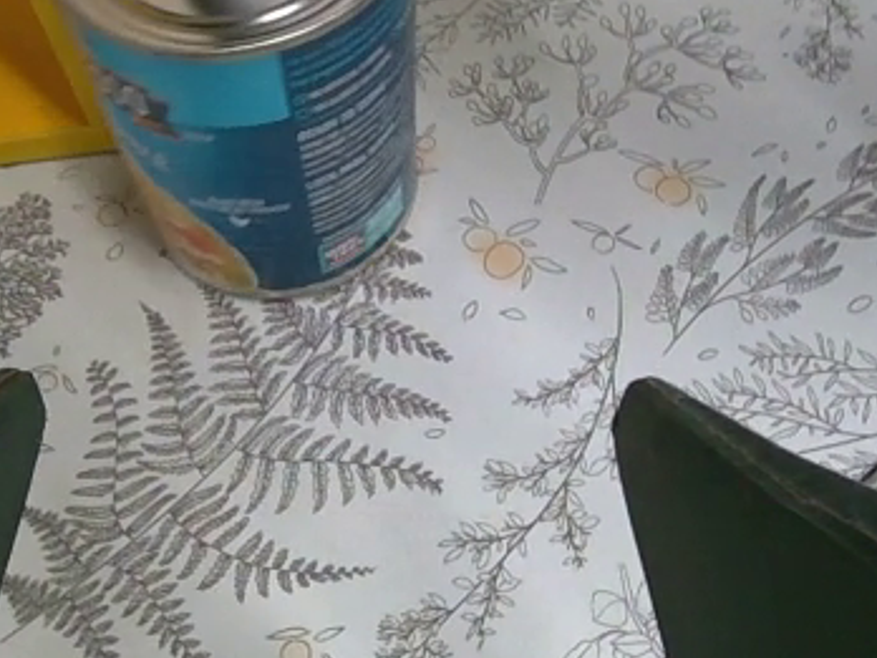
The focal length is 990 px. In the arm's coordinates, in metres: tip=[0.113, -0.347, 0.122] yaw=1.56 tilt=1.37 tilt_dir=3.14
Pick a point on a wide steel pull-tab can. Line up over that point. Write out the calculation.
Wide steel pull-tab can: pixel (248, 34)
Spot straight below the gripper: (338, 571)
Error right in the picture ~ -0.015 m
Error up in the picture ~ 0.081 m
Picture right, in the arm's axes = (cos(yaw), sin(yaw)) = (cos(1.56), sin(1.56)) = (0.011, 1.000)
Picture up, in the arm's axes = (-sin(yaw), cos(yaw)) = (-1.000, 0.011)
Move = error right * picture right + error up * picture up = -0.015 * (0.011, 1.000) + 0.081 * (-1.000, 0.011) = (-0.081, -0.014) m
Target = tip + move = (0.113, -0.347) + (-0.081, -0.014) = (0.032, -0.361) m
Length of the move = sqrt((-0.081)**2 + (-0.014)**2) = 0.082 m
Lined up to begin with (within 0.02 m)? 0.082 >= 0.02, so no
